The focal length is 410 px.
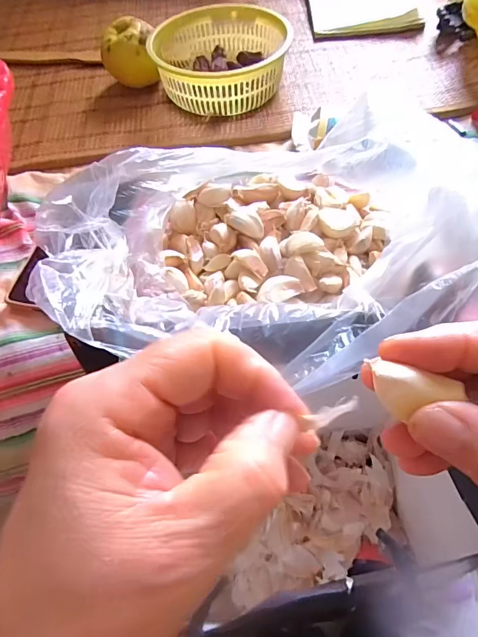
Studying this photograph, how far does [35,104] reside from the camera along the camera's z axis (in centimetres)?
49.5

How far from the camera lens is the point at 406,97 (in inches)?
17.54

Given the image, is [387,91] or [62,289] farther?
[387,91]

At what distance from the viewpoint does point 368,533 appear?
10.72 inches

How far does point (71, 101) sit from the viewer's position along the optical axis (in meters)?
0.50

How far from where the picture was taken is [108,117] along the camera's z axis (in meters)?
0.47

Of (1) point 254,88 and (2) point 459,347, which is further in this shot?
(1) point 254,88

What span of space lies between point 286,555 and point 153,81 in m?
0.49

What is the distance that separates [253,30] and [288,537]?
528 millimetres

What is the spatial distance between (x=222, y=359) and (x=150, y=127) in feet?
1.32

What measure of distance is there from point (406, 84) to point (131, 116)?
1.018 ft

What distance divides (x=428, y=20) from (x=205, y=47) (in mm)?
280

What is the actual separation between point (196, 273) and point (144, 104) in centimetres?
26.3

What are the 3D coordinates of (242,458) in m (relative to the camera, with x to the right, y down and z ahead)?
(0.001, 0.039, 0.115)

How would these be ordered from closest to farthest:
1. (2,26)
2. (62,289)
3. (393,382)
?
1. (393,382)
2. (62,289)
3. (2,26)

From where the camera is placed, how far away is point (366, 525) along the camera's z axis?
273 mm

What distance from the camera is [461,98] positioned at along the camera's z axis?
1.427 ft

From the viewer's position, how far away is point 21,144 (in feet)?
1.49

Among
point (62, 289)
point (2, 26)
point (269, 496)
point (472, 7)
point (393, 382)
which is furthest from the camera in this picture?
point (2, 26)

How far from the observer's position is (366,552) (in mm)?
269

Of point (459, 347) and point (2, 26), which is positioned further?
point (2, 26)

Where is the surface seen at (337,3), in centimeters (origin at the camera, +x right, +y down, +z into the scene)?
(13.2, -42.3, 55.4)

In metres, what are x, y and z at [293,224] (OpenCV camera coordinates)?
(0.045, -0.078, 0.343)
